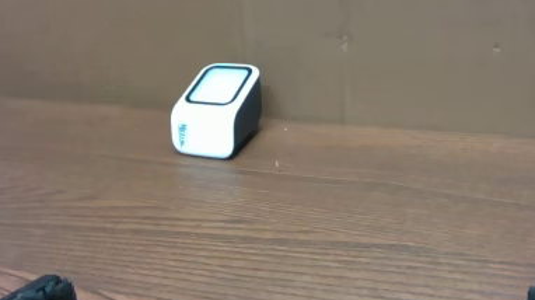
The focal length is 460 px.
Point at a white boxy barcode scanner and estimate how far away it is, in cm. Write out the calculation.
Location: (216, 115)
Opposite edges: (172, 110), (261, 110)
Size in the image = 261 − 172 = 89 px
Real size ≈ 11.5 cm
Depth = focal length × real size / size in the image = 460 × 11.5 / 89 = 59.4 cm
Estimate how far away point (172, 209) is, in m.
0.476
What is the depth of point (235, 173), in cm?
54.3
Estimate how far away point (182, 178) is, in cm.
53.5
